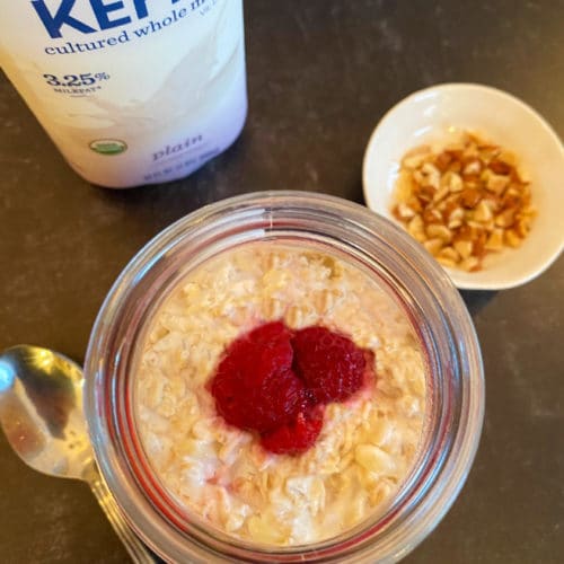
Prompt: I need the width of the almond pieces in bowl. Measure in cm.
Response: 4.2

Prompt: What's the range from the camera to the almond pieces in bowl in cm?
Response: 31.7

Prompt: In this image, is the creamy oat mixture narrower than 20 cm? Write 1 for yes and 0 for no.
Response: 1

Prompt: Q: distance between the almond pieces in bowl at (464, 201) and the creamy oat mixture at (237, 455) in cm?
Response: 11.4

